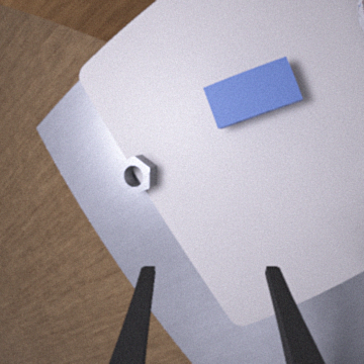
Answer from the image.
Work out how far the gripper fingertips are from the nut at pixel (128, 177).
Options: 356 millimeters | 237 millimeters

237 millimeters

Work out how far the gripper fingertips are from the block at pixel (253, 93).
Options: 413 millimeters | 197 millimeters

197 millimeters

